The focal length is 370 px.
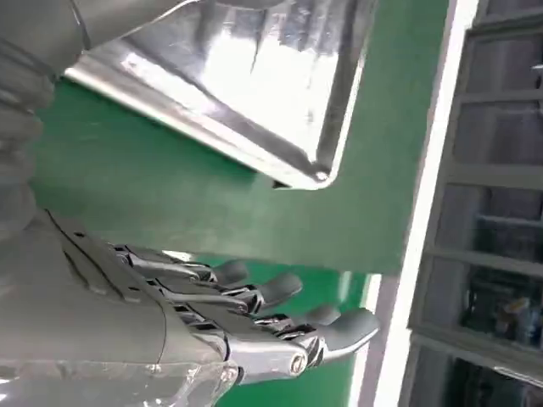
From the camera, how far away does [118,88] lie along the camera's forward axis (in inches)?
7.34

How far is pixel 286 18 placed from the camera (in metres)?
0.265

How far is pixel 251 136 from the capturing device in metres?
0.240

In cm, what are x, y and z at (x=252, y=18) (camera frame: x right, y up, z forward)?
(-1.2, 12.3, 24.3)

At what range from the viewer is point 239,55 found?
0.237m

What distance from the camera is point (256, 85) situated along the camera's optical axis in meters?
0.249

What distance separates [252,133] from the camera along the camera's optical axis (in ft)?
0.795

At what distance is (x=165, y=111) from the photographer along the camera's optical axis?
7.97 inches

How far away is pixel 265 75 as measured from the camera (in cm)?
25.4

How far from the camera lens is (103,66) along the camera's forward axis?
17.8 centimetres
